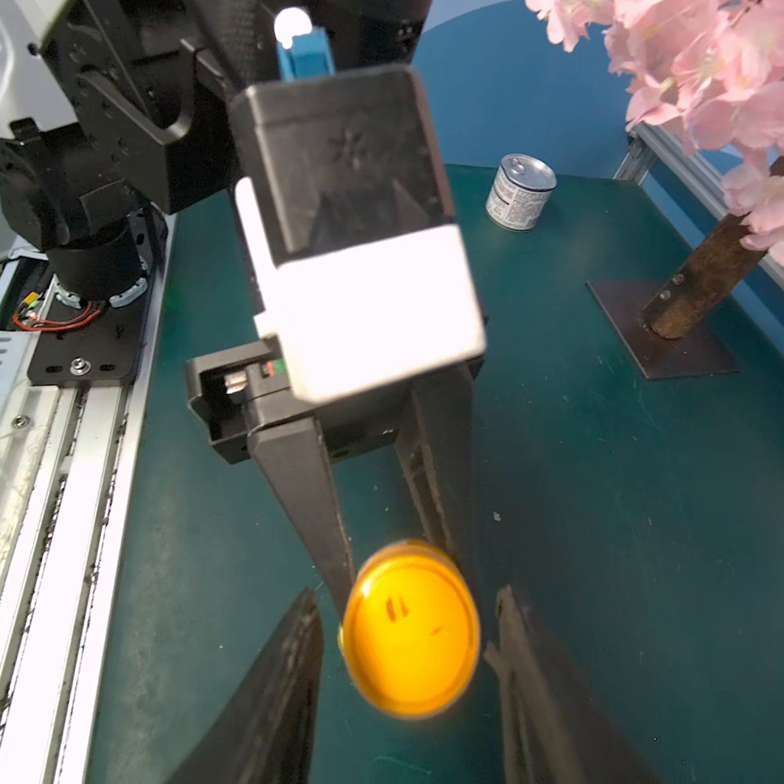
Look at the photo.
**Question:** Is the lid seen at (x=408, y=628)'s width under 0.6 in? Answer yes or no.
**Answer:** no

